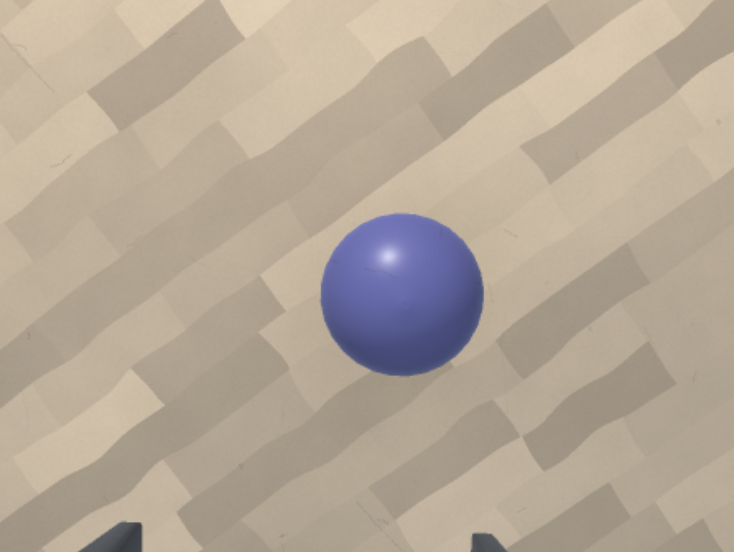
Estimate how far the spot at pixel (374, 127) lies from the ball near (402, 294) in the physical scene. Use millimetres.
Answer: 60
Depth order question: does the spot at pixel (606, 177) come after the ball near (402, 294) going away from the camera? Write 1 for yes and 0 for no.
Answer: 1
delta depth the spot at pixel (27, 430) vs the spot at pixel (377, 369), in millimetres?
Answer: 34
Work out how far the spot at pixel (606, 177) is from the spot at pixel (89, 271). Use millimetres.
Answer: 150
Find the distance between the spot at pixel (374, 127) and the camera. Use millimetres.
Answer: 232
